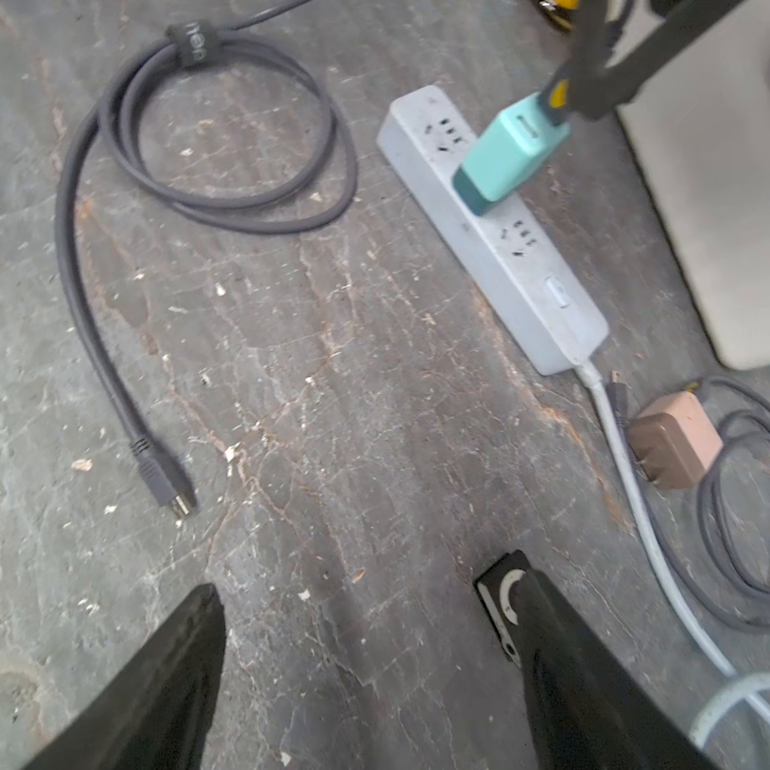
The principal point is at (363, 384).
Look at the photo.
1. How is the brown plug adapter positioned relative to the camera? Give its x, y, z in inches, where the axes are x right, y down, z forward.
7.2, 1.3, 10.0
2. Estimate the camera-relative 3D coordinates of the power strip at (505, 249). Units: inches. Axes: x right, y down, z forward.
3.2, -2.5, 9.5
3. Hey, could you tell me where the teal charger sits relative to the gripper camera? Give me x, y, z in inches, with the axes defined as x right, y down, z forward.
2.9, -4.0, 7.9
